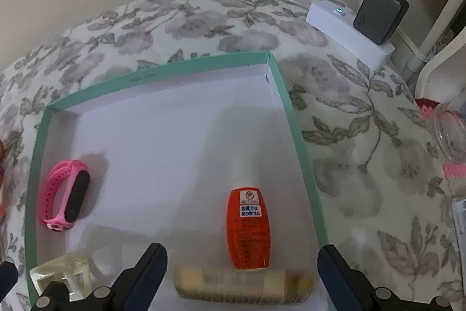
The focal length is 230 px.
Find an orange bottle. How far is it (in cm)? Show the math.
Position in the image: (246, 228)
Edges: (225, 229), (269, 226)
Span in the image = sqrt((269 - 225)^2 + (229 - 226)^2) = 44 px
True span: about 2.8 cm
Distance = focal length * true span / span in the image = 230 * 2.8 / 44 = 14.6 cm
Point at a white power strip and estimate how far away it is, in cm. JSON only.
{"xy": [347, 30], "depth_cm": 20.4}
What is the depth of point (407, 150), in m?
0.184
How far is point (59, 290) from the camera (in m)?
0.090
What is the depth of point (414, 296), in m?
0.141
